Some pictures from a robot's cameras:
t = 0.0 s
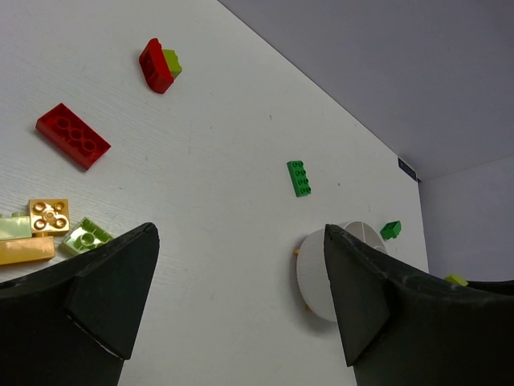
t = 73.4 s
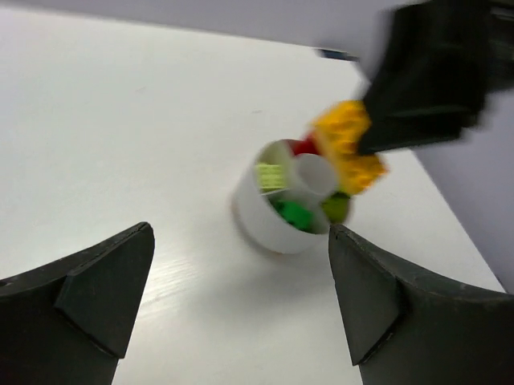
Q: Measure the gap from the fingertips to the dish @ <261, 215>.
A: 10.0 inches
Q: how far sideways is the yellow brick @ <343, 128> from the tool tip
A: right 2.8 inches
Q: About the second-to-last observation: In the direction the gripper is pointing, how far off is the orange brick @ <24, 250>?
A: 1.9 inches
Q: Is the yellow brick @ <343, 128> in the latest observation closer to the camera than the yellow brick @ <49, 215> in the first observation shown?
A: yep
